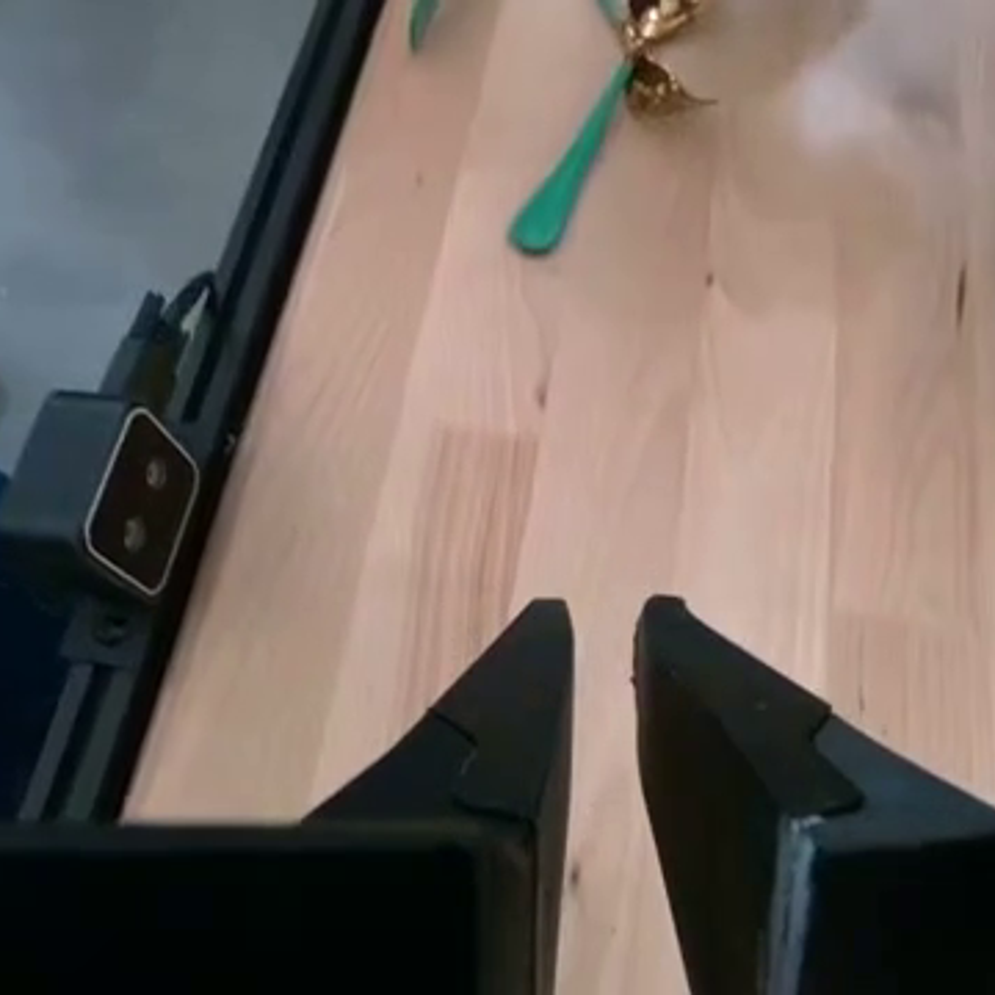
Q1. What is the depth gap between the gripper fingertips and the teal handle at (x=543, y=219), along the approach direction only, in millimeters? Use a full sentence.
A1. The approach depth from the fingertips to the teal handle at (x=543, y=219) is about 246mm.

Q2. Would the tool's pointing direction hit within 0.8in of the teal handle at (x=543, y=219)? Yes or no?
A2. No.

